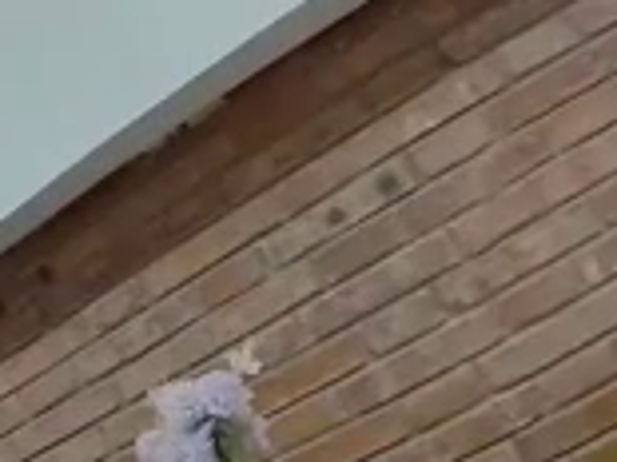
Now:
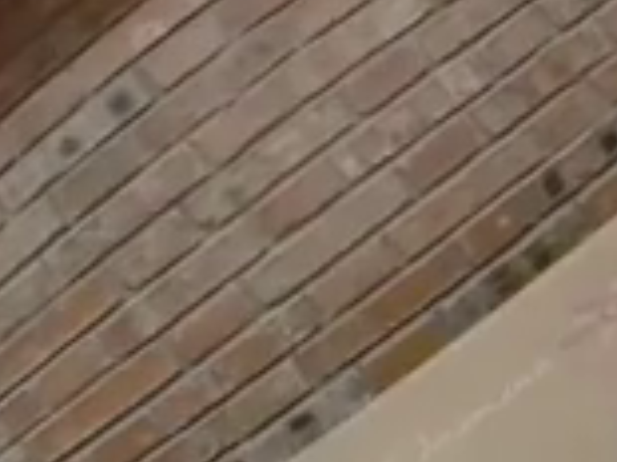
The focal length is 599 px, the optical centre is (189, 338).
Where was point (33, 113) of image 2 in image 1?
[306, 182]
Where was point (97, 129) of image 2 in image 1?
[363, 205]
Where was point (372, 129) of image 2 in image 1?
[616, 239]
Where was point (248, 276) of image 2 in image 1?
[484, 360]
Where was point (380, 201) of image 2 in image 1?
[614, 307]
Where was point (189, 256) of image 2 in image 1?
[431, 333]
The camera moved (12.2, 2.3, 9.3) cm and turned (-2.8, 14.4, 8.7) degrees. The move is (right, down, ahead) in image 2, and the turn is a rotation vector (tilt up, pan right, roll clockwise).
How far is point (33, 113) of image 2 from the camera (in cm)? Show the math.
In image 1: (306, 182)
Lens distortion: too large to triangulate
Depth by eye: about 75.5 cm
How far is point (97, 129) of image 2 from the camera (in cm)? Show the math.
In image 1: (363, 205)
Lens distortion: too large to triangulate
Depth by eye: about 75.1 cm
